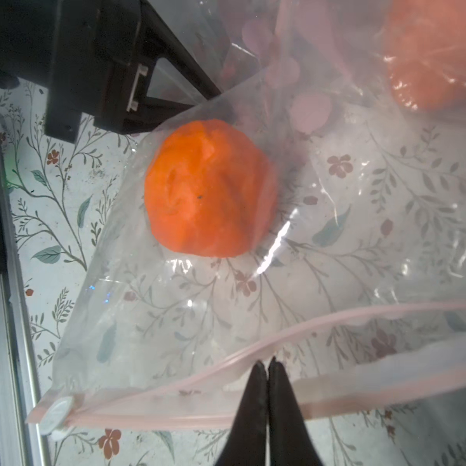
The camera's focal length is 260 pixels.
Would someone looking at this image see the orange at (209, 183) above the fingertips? Yes.
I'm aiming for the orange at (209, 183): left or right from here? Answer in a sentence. Measured against the claw, the orange at (209, 183) lies left.
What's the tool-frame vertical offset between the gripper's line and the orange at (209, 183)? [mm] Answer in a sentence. The up/down offset of the orange at (209, 183) from the tool axis, in the gripper frame, is 49 millimeters up.
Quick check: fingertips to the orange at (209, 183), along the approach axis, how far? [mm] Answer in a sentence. The gripper's remaining advance to be level with the orange at (209, 183) is 61 millimeters.
